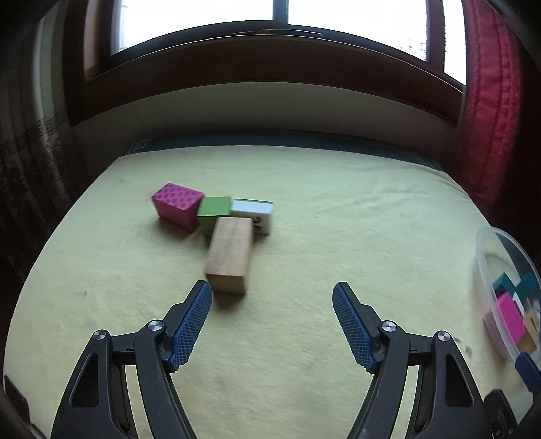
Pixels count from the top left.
required jaw opening for the wooden block at (228, 261): 3.1 cm
the green cube at (213, 208) ↔ the wooden block at (228, 261) distance: 6.4 cm
